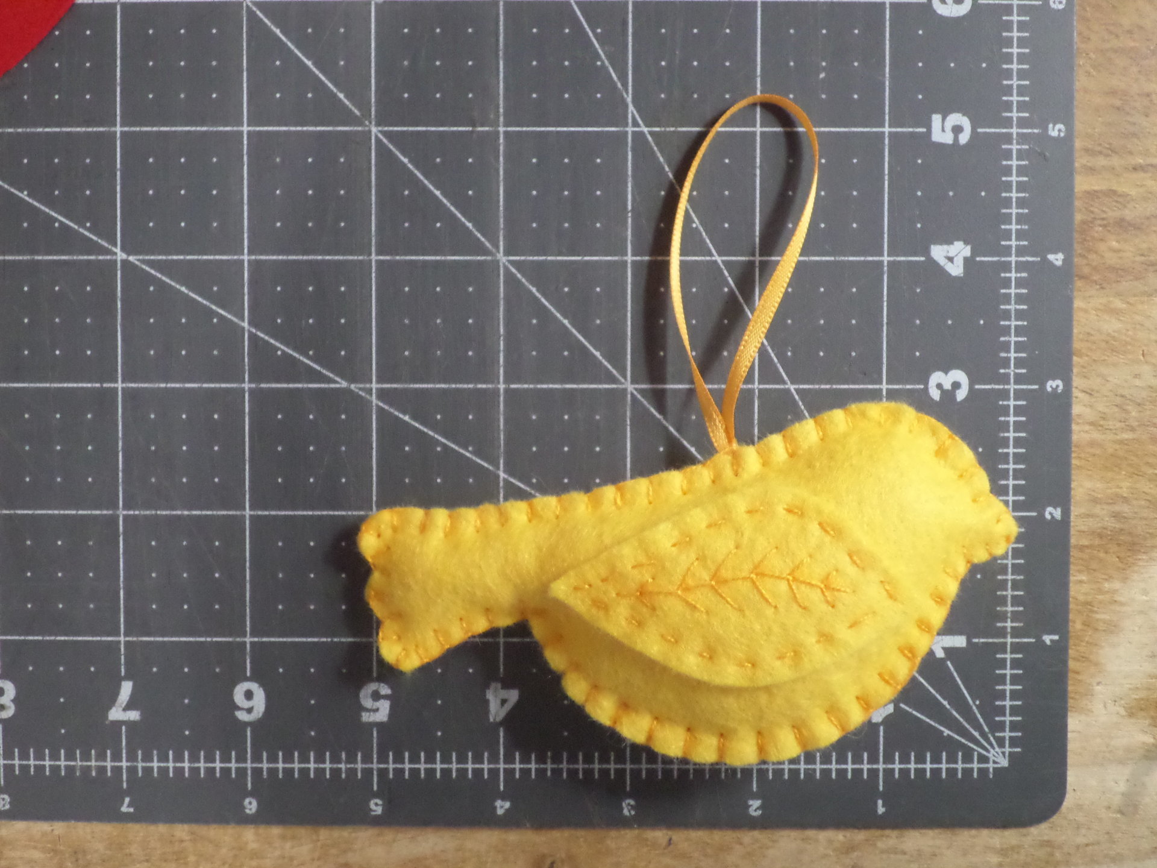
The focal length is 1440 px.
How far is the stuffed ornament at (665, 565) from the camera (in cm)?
27.3
